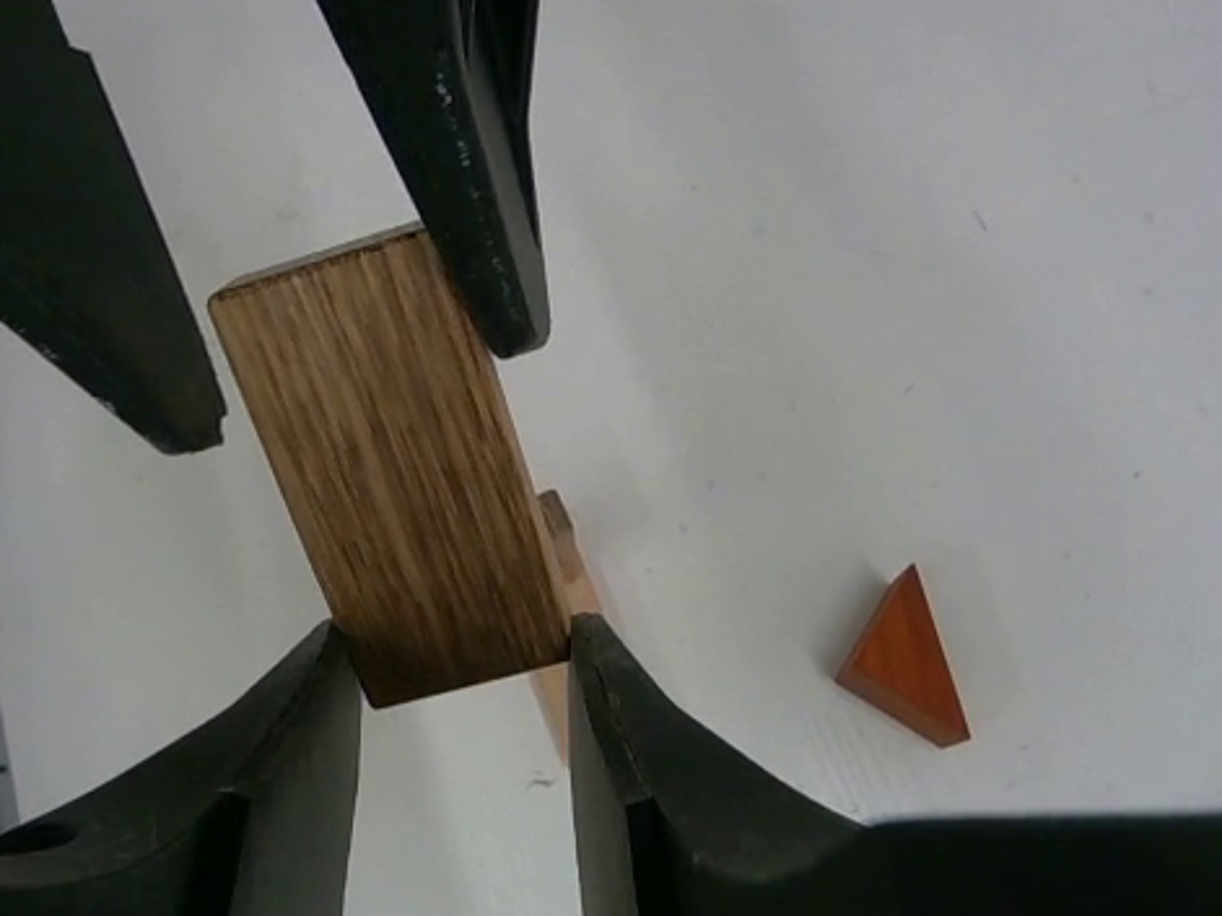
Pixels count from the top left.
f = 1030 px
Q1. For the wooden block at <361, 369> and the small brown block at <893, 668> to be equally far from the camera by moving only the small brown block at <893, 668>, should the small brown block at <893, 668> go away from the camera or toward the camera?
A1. toward the camera

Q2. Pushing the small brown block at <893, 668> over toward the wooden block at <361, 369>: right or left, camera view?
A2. left

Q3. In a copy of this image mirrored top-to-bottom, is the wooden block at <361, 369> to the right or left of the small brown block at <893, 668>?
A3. left

